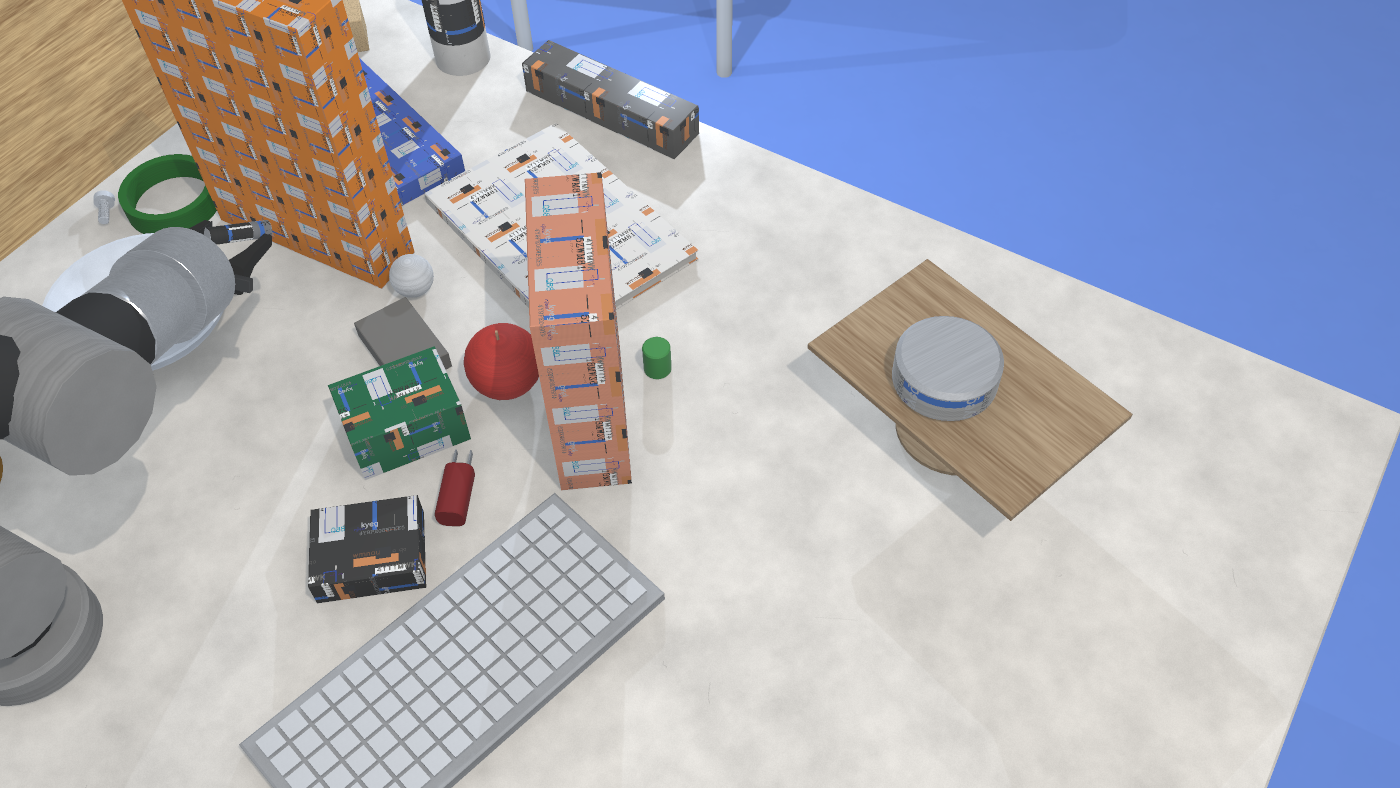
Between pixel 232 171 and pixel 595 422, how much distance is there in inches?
17.78

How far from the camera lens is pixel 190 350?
43.74 inches

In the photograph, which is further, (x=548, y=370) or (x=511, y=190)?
(x=511, y=190)

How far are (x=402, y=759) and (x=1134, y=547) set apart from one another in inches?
23.08

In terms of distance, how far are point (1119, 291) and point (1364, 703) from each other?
2.328ft

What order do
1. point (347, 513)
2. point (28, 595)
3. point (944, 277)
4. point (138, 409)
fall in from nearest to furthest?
point (138, 409), point (28, 595), point (347, 513), point (944, 277)

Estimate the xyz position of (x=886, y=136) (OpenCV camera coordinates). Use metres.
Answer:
(0.328, -0.453, 2.228)

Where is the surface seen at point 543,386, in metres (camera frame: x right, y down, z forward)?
(-0.116, -0.006, 0.937)

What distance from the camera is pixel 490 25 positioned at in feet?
7.97

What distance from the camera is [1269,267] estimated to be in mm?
2033

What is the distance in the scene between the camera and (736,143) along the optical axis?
1.30 meters

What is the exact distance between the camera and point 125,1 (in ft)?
3.40

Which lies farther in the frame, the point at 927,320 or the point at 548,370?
the point at 927,320

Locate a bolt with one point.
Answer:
(103, 205)

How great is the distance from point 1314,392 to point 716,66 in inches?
58.00

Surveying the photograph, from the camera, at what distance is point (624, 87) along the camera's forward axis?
1294mm

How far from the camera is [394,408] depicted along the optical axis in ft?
3.41

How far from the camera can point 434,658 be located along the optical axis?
3.118 feet

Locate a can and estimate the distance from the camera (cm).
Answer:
(947,368), 98.9 cm
